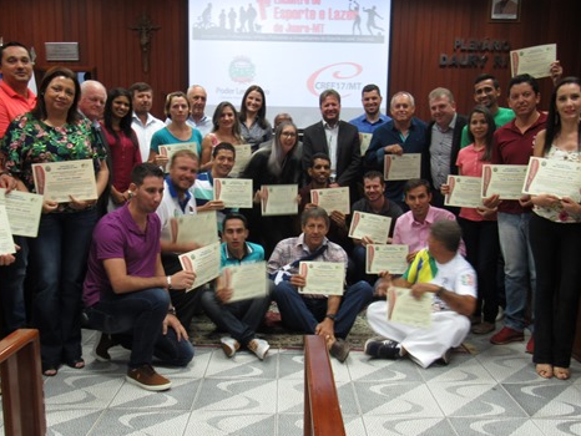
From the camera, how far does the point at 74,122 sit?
118 inches

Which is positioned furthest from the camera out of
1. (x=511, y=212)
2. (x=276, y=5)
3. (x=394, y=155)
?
(x=276, y=5)

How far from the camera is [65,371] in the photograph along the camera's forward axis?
10.3ft

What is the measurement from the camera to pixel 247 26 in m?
6.50

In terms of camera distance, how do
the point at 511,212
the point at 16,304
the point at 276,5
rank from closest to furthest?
the point at 16,304
the point at 511,212
the point at 276,5

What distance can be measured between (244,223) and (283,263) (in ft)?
1.23

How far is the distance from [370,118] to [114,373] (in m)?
2.82

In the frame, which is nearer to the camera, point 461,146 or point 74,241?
point 74,241

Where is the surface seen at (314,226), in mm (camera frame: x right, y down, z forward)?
(153, 52, 3722)

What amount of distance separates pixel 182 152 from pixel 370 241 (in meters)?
1.35

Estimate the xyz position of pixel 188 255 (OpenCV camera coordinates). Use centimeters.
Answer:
(-54, 20, 311)

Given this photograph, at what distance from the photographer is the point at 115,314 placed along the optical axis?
3.01 meters

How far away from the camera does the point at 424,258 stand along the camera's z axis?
139 inches

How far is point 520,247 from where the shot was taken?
3.55m

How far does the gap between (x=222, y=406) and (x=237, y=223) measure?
1254 millimetres

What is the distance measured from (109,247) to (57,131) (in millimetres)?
619

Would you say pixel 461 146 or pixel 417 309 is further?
pixel 461 146

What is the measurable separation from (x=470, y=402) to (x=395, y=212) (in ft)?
5.47

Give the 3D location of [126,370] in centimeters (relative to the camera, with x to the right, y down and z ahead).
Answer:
(-90, 84, 320)

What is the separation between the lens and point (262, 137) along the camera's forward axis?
452 centimetres

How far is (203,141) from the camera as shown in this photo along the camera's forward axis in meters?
4.12

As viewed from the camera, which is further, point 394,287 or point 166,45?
point 166,45

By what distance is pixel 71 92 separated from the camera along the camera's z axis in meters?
2.88
